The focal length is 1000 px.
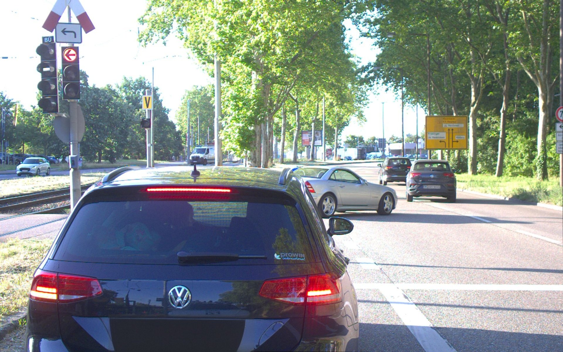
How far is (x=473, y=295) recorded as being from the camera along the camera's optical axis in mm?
11282

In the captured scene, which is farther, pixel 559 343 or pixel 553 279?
pixel 553 279

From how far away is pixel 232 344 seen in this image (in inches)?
187

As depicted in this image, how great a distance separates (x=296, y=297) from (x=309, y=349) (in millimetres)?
256

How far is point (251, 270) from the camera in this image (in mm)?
4705

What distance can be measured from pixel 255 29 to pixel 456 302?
31894mm

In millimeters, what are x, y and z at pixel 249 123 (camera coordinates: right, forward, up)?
(-1214, 40866, 1991)

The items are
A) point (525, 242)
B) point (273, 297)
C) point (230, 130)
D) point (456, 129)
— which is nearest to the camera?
point (273, 297)

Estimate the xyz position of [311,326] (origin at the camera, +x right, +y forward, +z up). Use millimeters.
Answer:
(149, 4754, -726)

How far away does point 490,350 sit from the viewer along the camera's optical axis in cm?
803

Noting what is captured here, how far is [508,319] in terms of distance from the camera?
9.54 metres

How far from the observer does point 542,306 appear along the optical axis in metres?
10.5

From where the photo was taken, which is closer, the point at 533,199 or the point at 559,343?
the point at 559,343

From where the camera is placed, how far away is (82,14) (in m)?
15.5

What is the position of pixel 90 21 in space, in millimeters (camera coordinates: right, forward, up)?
(-2915, 15484, 2303)

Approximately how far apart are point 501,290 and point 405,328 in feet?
9.39

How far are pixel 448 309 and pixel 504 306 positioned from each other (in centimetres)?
69

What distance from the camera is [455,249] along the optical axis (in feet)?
55.2

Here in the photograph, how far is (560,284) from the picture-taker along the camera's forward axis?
1238 centimetres

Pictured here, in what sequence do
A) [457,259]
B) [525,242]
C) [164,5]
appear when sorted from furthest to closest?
[164,5], [525,242], [457,259]

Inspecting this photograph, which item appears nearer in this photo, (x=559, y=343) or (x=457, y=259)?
(x=559, y=343)

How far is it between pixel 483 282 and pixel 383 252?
149 inches

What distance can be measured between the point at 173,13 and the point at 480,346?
183 feet
